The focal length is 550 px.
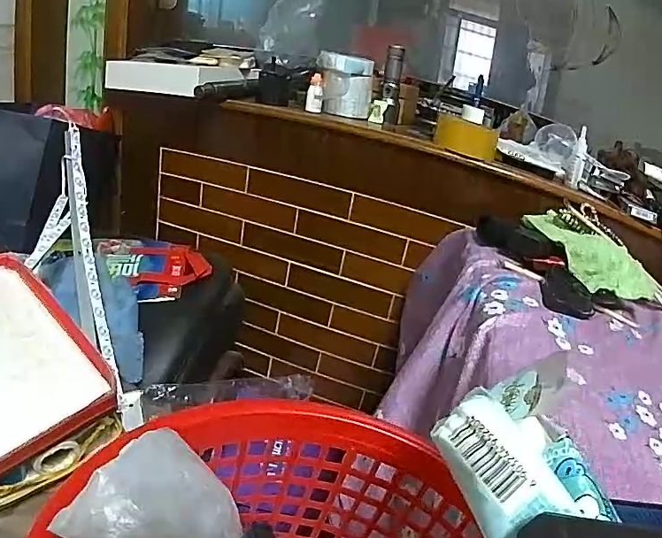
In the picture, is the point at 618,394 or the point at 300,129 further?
the point at 300,129

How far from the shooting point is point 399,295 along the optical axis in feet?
3.15

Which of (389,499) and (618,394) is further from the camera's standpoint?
(618,394)

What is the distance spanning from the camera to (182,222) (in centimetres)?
106.7

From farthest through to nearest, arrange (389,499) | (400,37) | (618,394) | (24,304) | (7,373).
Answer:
(400,37), (24,304), (7,373), (618,394), (389,499)

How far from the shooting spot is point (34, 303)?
616 mm

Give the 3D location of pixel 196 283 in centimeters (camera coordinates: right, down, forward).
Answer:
(-22.3, 2.3, 88.7)

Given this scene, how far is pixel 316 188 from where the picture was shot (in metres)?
0.95

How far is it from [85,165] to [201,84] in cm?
25.3

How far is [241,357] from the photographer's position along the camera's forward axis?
104.5cm

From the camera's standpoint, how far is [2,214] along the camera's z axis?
0.79 m

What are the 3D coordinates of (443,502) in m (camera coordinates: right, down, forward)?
(0.055, 0.100, 0.226)

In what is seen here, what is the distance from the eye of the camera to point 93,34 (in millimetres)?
1117

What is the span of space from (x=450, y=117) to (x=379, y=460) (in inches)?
28.97

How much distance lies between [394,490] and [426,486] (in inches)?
0.61

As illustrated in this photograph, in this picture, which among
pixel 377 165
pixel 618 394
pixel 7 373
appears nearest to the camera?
pixel 618 394

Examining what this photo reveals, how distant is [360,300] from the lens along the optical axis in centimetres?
98.8

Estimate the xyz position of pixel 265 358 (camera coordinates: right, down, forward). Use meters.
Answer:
(-0.134, 0.183, 1.094)

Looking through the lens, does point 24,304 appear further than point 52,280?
No

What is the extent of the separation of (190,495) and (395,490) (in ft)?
0.51

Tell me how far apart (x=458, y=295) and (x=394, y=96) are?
0.56 meters

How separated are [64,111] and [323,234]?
556 millimetres

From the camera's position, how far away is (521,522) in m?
0.13
